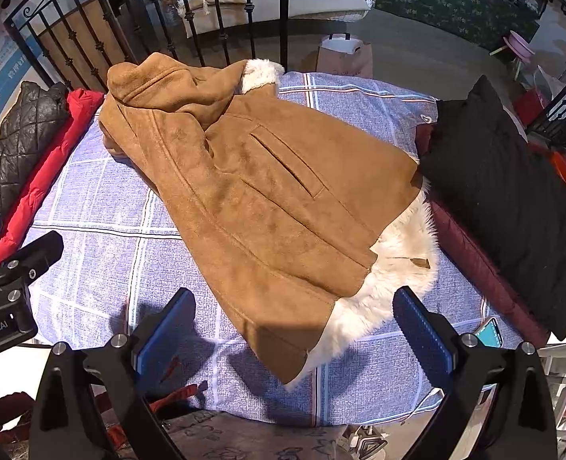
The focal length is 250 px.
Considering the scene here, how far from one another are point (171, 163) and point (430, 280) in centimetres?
33.3

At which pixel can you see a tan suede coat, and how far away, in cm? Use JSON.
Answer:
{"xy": [262, 199], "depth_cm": 27.3}

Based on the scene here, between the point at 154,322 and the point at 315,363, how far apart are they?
10.78 inches

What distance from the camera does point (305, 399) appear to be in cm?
29.0

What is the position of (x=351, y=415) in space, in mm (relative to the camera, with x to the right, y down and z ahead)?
(97, 276, 278)

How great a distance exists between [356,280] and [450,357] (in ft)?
0.642

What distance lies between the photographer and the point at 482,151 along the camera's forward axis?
22.6cm

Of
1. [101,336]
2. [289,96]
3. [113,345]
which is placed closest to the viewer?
[113,345]

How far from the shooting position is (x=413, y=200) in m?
0.313

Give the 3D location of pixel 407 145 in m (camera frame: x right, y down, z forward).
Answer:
(0.236, -0.158, 0.404)

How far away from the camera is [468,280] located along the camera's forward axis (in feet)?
1.048

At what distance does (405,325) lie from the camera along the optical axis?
0.094m

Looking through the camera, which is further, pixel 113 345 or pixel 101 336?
pixel 101 336

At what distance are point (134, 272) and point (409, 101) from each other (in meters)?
0.629

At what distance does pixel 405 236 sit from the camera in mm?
311

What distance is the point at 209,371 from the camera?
29.9 cm

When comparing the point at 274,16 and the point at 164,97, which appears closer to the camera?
the point at 164,97

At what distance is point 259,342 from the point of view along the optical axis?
25.5cm
